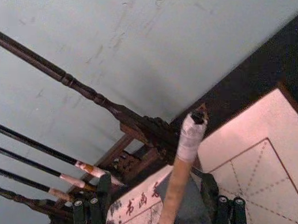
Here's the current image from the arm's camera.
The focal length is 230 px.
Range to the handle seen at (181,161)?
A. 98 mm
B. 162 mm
B.
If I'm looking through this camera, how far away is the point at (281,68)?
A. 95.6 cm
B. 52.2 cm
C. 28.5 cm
C.
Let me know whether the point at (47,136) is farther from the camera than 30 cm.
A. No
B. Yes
B.
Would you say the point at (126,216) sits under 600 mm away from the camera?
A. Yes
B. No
A.
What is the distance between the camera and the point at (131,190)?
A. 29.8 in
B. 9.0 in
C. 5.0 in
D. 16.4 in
D.
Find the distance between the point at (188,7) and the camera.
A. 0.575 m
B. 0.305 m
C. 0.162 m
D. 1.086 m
B.
